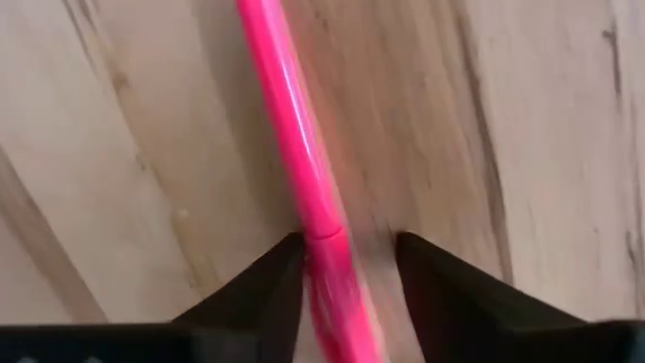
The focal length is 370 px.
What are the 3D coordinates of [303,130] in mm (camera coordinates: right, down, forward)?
(-4, -11, 81)

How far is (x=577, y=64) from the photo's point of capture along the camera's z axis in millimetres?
82

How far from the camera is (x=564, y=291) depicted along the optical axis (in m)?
0.10

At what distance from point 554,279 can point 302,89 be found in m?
0.09

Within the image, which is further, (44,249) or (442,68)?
(44,249)

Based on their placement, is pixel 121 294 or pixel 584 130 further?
pixel 121 294

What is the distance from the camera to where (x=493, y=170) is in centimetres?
9.2

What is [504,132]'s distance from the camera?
0.290 ft

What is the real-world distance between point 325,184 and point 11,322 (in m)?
0.11

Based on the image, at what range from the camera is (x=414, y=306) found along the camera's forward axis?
0.09 metres

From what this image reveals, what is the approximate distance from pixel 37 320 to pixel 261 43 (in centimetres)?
11.2

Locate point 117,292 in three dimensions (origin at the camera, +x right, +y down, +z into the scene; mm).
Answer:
(-61, 33, 108)

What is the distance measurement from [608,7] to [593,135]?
0.093ft

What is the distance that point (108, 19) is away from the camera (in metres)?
0.08

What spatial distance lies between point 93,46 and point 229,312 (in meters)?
0.07

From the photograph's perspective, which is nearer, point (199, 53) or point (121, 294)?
point (199, 53)

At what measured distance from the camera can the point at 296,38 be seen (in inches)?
3.14

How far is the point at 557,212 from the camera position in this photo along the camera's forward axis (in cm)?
9.5

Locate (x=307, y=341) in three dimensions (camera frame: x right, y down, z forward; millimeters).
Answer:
(-5, 48, 110)

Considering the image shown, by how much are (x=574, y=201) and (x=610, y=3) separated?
46 millimetres

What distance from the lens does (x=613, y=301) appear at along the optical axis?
103mm
